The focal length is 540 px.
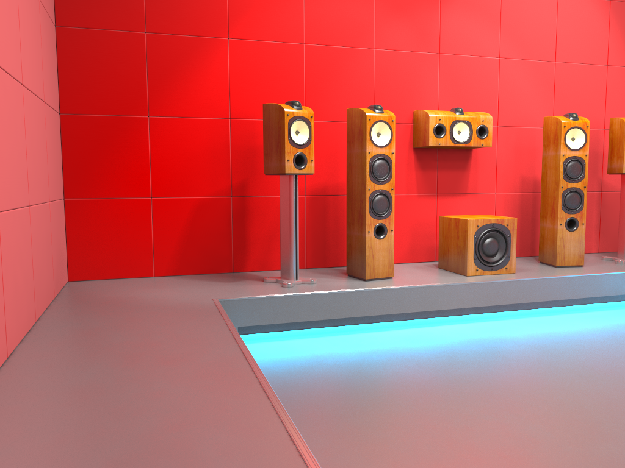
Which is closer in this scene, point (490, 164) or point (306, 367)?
point (306, 367)

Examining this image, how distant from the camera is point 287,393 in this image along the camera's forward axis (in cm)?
218

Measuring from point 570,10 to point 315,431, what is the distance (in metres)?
3.85

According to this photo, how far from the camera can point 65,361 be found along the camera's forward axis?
5.96 ft

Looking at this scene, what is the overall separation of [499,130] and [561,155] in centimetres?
57

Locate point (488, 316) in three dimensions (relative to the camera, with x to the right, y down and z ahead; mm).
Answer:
(1100, 517, 3382)

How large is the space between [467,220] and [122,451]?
8.58 ft

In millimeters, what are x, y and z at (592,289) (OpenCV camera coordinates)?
(1790, 352, 3454)

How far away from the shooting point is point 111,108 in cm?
326

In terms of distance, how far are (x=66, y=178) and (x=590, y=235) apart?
3.92 metres

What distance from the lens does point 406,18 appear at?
3.75 m

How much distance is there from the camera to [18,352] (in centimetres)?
192

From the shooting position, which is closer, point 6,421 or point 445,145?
point 6,421

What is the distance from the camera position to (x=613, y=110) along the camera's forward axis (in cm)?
435

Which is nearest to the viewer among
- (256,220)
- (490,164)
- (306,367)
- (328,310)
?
(306,367)

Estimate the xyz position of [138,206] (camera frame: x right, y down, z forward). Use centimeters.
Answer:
(-108, -17, 335)

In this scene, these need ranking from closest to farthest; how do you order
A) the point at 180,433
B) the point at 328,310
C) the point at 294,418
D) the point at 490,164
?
the point at 180,433 < the point at 294,418 < the point at 328,310 < the point at 490,164

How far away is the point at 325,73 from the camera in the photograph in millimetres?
3622

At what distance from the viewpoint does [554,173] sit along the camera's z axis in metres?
3.70

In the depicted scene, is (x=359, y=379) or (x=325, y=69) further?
(x=325, y=69)

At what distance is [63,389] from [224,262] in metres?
1.99

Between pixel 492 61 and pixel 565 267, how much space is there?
1.58 metres

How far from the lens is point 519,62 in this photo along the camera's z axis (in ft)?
13.3
